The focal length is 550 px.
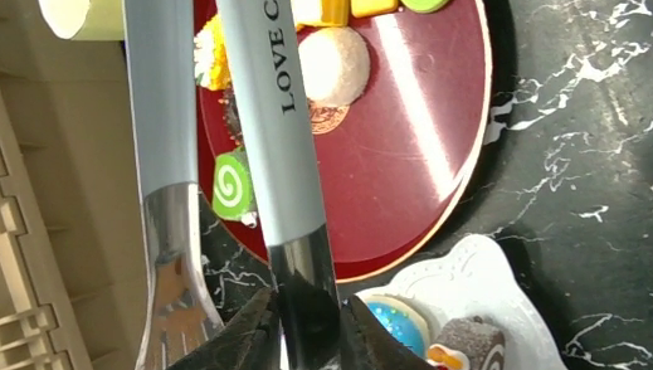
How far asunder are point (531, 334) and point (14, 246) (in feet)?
1.259

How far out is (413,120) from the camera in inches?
15.19

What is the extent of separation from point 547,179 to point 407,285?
0.121m

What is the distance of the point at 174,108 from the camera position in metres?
0.154

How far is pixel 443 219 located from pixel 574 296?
9.4cm

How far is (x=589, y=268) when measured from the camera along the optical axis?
12.94 inches

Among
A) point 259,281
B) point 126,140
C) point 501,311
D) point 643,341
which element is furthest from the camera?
point 126,140

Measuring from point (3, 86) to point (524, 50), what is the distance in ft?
1.367

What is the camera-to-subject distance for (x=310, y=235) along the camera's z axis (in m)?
0.132

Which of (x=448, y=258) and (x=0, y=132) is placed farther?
(x=0, y=132)

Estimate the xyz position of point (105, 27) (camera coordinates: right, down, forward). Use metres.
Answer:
(-0.179, -0.127, 0.449)

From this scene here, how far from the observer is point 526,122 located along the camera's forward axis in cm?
34.2

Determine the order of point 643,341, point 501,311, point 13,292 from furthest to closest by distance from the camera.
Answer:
point 13,292 > point 501,311 > point 643,341

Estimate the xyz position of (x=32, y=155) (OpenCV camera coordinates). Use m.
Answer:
(-0.254, -0.025, 0.467)

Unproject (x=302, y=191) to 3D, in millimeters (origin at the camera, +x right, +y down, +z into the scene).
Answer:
(-6, 2, 129)

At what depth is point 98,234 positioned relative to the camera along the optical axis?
1.609 ft

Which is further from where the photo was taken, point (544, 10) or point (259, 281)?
point (259, 281)

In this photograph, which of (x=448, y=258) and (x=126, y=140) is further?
(x=126, y=140)

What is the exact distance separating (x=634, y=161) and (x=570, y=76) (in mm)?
61

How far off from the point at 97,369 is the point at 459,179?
332 mm

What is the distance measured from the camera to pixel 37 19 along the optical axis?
514 mm

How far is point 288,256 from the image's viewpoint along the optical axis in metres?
0.130

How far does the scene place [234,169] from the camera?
45.6cm
